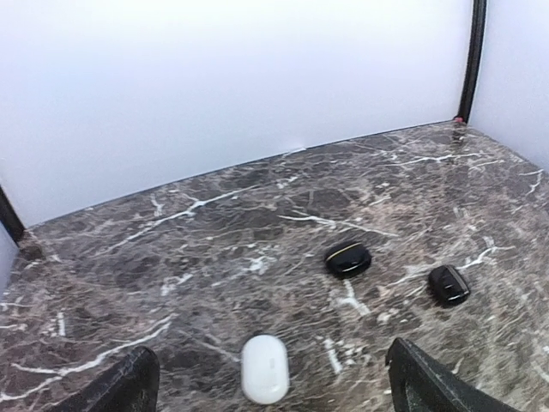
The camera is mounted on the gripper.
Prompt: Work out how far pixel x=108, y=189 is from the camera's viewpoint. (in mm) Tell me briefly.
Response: The estimated depth of pixel x=108, y=189 from the camera is 502 mm.

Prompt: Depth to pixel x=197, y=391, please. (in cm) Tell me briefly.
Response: From where the picture was taken, pixel x=197, y=391 is about 23.1 cm away.

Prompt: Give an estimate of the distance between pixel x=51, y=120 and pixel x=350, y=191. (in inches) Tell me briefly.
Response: The Euclidean distance from pixel x=51, y=120 to pixel x=350, y=191 measures 20.4 in.

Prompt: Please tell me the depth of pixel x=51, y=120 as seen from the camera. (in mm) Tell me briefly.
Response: Seen from the camera, pixel x=51, y=120 lies at a depth of 391 mm.

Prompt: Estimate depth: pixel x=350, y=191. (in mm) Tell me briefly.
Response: Pixel x=350, y=191 appears at a camera distance of 459 mm.

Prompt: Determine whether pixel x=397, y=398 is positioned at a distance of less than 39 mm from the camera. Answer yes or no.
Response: No.

